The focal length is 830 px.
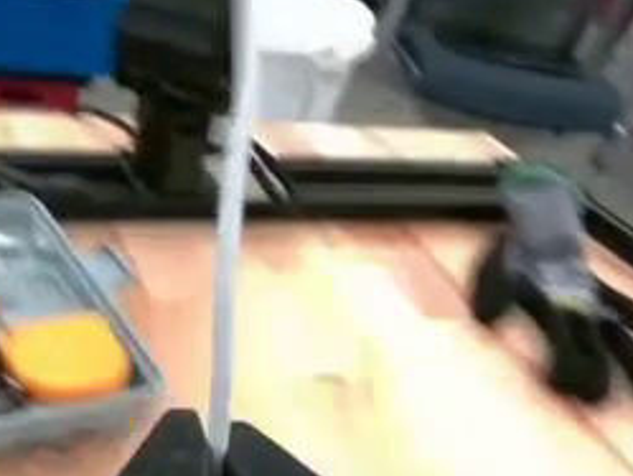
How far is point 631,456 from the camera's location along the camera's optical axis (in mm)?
485

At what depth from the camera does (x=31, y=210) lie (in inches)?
19.53

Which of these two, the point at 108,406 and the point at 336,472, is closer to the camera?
the point at 108,406

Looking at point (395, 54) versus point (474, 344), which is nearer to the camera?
point (474, 344)

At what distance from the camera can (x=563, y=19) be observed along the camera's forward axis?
7.708 ft

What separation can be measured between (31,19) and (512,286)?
147.4 centimetres

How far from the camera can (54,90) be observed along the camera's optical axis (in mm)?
1871

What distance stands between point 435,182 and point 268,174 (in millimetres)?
169

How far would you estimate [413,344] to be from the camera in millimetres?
521

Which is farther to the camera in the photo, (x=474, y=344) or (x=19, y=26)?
(x=19, y=26)

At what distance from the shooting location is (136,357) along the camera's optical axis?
1.301ft

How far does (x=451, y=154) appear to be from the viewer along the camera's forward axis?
2.713 ft

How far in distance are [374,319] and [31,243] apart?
0.219 metres

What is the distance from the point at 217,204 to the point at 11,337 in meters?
0.226

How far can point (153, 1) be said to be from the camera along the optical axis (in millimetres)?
501

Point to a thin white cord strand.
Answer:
(230, 215)

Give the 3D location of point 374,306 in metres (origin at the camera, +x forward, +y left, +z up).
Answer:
(0.551, -0.035, -0.045)

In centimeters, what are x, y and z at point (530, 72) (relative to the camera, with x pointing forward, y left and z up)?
(216.3, -48.9, 38.8)
